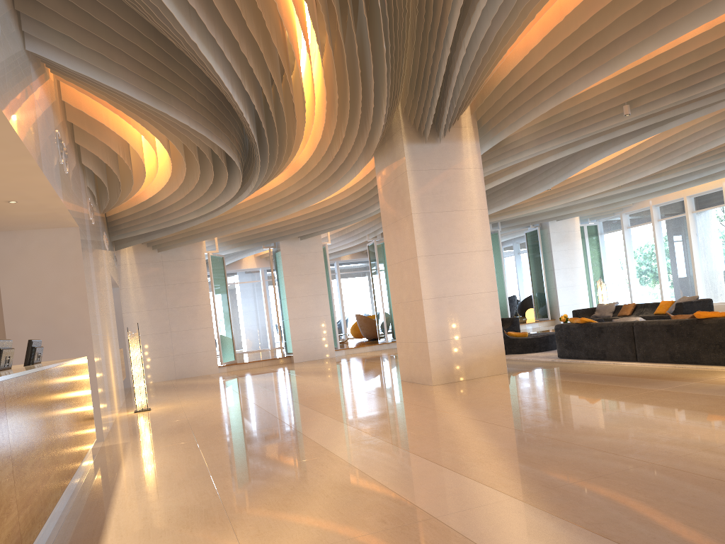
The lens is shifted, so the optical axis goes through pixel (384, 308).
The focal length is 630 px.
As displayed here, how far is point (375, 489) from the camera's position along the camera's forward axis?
4.09 metres

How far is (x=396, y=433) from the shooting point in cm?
584

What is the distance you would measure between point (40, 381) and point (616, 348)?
24.9 ft

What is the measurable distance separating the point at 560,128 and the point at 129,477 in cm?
794

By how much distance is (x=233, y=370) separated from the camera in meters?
17.7

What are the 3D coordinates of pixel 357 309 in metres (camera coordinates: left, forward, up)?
(1.16, 26.83, -0.07)

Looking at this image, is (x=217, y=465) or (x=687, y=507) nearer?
(x=687, y=507)

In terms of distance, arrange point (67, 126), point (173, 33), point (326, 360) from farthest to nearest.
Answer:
point (326, 360) → point (67, 126) → point (173, 33)

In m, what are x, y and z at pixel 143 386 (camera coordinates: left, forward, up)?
(4.01, 10.44, -1.30)

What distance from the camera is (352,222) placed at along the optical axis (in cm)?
1619

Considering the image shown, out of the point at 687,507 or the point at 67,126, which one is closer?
the point at 687,507

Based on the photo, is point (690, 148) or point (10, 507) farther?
point (690, 148)

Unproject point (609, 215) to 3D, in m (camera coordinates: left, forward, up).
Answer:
(-7.84, 21.87, 3.22)

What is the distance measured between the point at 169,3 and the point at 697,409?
5276mm

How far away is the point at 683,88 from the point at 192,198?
27.8 ft

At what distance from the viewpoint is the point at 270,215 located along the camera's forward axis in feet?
46.0

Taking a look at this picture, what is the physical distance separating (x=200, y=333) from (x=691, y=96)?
13.4 m

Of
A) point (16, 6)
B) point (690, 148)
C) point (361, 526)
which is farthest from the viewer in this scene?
point (690, 148)

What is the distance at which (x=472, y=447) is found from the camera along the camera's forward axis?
493 centimetres

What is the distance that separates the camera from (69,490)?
16.0 feet

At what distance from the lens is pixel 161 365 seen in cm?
1707

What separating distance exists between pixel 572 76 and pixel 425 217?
2.74m

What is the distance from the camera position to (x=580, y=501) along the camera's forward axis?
337cm
